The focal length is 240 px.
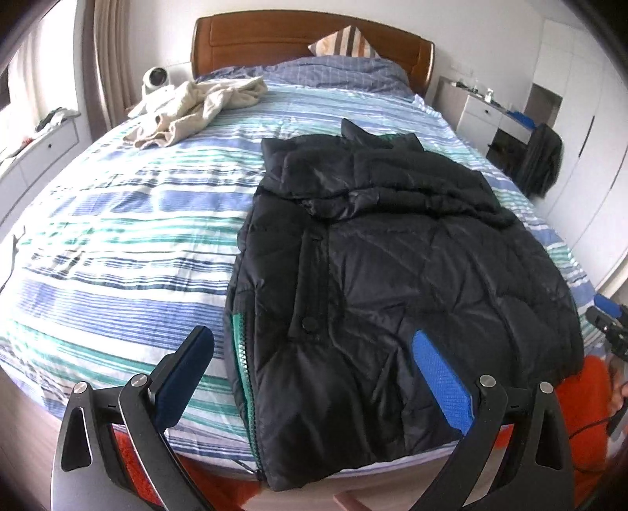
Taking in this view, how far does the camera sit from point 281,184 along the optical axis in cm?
30.4

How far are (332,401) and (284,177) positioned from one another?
267mm

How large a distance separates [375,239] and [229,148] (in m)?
0.351

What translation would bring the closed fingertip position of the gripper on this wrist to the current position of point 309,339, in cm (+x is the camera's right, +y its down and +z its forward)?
(-0.2, 2.1, 3.5)

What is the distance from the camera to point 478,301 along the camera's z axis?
19.3cm

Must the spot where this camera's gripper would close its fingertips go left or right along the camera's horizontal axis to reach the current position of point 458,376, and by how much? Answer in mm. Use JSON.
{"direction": "right", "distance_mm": 52}

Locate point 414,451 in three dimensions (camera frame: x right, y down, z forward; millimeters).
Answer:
(73, 135, 121)

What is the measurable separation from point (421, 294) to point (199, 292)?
0.207 m

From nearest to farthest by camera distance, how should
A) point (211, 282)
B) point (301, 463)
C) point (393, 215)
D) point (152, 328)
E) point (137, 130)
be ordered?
1. point (301, 463)
2. point (152, 328)
3. point (211, 282)
4. point (393, 215)
5. point (137, 130)

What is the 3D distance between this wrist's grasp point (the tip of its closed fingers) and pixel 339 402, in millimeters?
56

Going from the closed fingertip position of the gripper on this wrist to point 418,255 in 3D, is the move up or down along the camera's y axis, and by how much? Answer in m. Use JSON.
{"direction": "up", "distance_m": 0.040}

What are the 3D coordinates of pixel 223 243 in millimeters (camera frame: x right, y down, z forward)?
(-102, -20, 266)

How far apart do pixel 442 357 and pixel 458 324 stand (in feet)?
0.418

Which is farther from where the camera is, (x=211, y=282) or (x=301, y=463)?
(x=211, y=282)

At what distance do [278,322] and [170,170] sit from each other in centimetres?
35.6

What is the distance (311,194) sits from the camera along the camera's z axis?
301 mm

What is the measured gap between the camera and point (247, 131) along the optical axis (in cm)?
50.0

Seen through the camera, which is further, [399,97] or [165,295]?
[399,97]

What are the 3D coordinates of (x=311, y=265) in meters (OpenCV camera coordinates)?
(0.000, 0.004, 0.225)

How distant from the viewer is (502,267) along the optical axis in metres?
0.228

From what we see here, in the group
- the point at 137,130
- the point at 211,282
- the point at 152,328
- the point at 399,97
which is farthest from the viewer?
the point at 399,97

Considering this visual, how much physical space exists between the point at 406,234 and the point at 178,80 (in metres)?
2.169

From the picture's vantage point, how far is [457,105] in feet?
4.347

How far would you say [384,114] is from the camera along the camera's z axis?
840mm

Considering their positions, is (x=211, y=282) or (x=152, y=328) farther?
(x=211, y=282)

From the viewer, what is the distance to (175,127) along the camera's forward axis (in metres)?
0.417

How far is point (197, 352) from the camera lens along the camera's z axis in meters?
0.089
